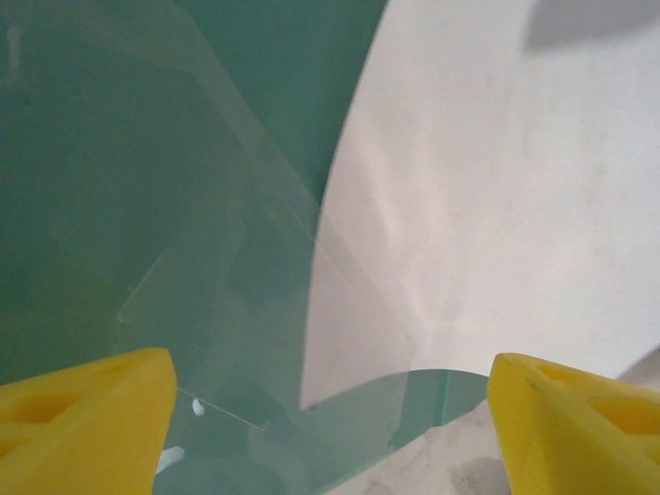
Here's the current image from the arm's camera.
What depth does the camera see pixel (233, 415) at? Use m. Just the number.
0.134

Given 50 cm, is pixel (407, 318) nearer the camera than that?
Yes

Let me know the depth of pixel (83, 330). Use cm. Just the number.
9.5

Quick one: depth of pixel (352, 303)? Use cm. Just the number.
17.9

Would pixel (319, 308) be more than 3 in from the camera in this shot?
Yes

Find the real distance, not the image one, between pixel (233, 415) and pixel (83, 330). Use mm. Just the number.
60

